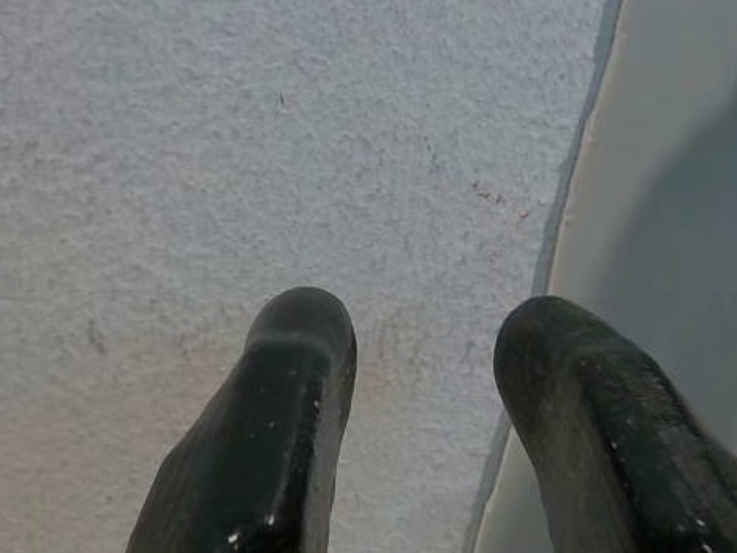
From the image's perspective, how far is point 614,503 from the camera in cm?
6.3

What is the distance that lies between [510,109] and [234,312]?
0.08 metres

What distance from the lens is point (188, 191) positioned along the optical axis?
14.0 centimetres

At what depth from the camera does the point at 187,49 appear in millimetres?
129

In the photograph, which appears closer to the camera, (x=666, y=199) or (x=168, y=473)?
(x=168, y=473)

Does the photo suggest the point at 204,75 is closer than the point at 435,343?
Yes

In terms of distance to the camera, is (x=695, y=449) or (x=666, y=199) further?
(x=666, y=199)

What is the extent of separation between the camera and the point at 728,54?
14.2 cm

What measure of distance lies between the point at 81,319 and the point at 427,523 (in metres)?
0.11

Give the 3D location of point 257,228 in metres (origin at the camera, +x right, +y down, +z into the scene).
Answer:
(-0.025, -0.011, 0.144)

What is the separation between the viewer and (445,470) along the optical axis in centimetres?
17.7

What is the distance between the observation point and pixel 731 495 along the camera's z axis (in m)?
0.06

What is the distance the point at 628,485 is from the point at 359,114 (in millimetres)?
98

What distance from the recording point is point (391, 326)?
0.518ft

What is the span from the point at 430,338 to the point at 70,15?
4.14 inches

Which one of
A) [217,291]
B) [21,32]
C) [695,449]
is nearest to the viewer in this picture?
[695,449]

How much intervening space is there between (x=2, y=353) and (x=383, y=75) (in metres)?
0.11

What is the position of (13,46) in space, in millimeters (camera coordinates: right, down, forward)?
(-69, -45, 125)

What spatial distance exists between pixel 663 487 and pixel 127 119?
0.12m

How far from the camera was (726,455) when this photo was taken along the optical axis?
6.4 cm

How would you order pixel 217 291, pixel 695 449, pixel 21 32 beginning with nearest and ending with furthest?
1. pixel 695 449
2. pixel 21 32
3. pixel 217 291

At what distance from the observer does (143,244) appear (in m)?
0.14

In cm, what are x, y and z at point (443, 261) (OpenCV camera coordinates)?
(1.8, -0.4, 15.3)
